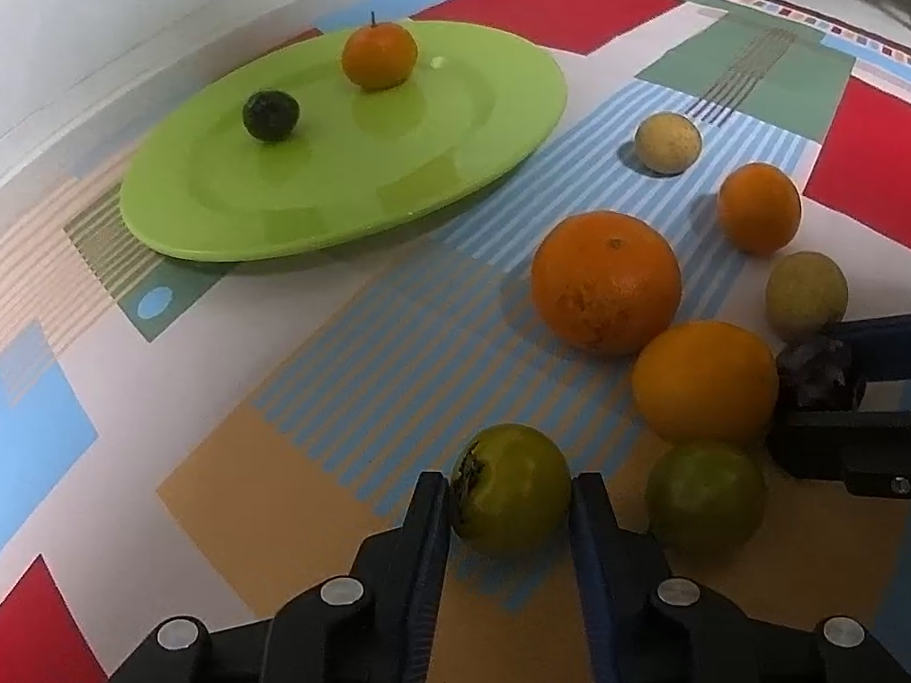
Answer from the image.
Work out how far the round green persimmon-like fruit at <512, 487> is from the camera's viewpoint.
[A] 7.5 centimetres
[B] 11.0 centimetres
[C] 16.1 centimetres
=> B
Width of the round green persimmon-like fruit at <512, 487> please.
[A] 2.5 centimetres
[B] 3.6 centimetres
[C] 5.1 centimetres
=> A
